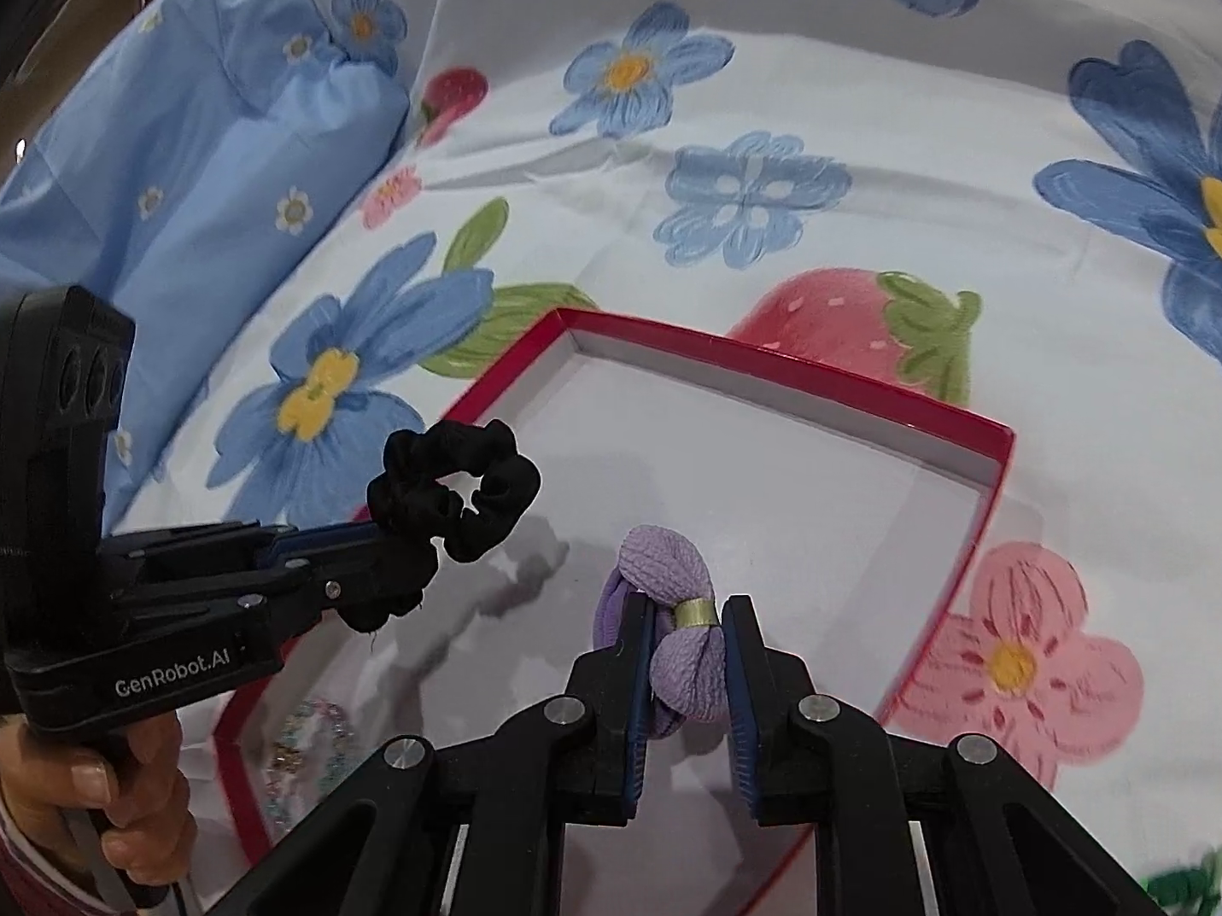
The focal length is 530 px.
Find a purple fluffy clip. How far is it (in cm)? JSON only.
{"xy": [657, 563], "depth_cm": 12.4}
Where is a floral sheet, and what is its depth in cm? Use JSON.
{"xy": [1021, 154], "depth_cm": 20.4}
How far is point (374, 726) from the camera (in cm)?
16.6
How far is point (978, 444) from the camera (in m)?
0.14
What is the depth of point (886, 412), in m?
0.16
